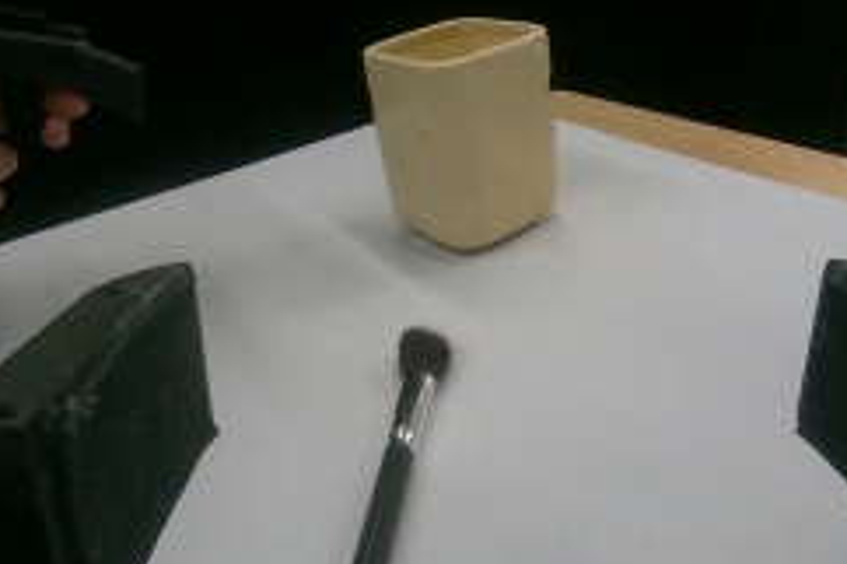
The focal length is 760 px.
The makeup brush at (421, 345) is the goal: which vertical direction on screen gets the cup at (460, 71) there?
(A) down
(B) up
(A)

Please say whether the cup at (460, 71) is too wide for gripper fingers that open to 200 mm.
(A) No
(B) Yes
(A)

Would a robot that picked up the brush handle at (383, 520) and carried it to the cup at (460, 71) need to move it farther from the camera or closer to the camera?
(A) closer
(B) farther
(B)

